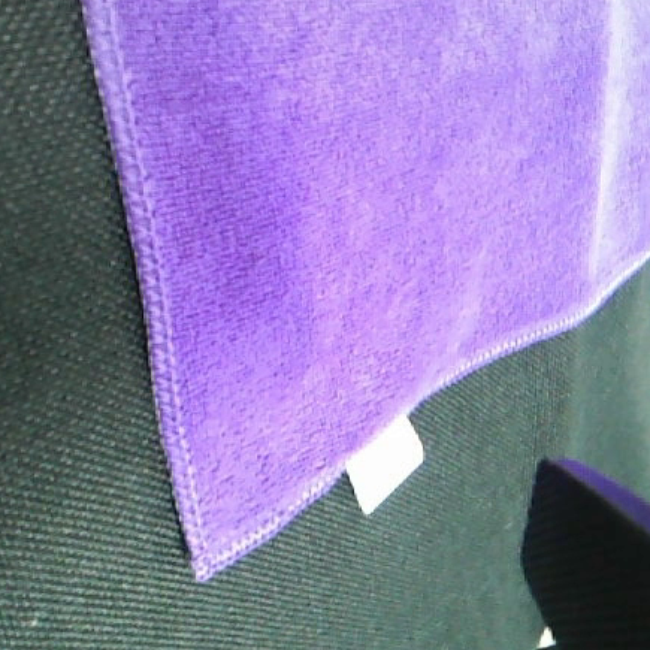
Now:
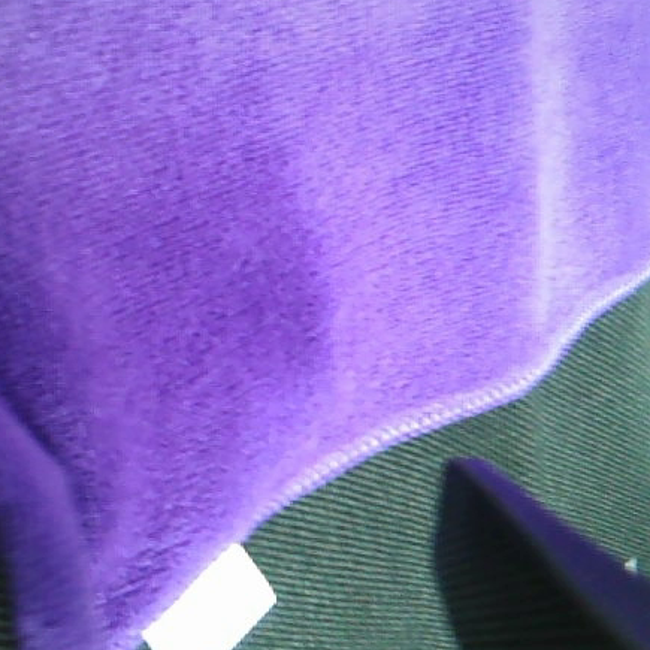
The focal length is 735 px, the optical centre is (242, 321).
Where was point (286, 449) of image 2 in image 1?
[444, 344]
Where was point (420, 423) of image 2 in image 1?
[515, 342]
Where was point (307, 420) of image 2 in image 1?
[458, 326]
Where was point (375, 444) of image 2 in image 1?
[487, 356]
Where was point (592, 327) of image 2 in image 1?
[611, 292]
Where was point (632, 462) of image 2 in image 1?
[623, 406]
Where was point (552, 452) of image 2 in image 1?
[579, 385]
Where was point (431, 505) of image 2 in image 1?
[510, 410]
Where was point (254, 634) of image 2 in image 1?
[408, 484]
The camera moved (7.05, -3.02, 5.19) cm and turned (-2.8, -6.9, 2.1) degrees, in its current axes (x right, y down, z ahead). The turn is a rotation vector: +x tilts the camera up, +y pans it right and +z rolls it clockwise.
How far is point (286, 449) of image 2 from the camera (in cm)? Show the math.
Same point in image 1: (444, 344)
Lens distortion: small
Corrected for the turn = (444, 344) rotated by (2.8, 6.9, -2.1) degrees = (543, 299)
Disparity in x = 543 - 286 = 257 px
Pixels from centre = 543 - 242 = 301 px
Depth = (focal length × move right - pixels from centre × move ahead) / disparity = (735 × 7.05 - 301 × 5.19) / 257 = (5181.75 - 1562.19) / 257 = 3619.56 / 257 = 14.1 cm
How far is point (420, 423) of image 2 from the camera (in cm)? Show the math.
Same point in image 1: (515, 342)
Lens distortion: small
Corrected for the turn = (515, 342) rotated by (2.8, 6.9, -2.1) degrees = (621, 294)
Disparity in x = 621 - 420 = 201 px
Pixels from centre = 621 - 242 = 379 px
Depth = (focal length × move right - pixels from centre × move ahead) / disparity = (735 × 7.05 - 379 × 5.19) / 201 = (5181.75 - 1967.01) / 201 = 3214.74 / 201 = 16.0 cm
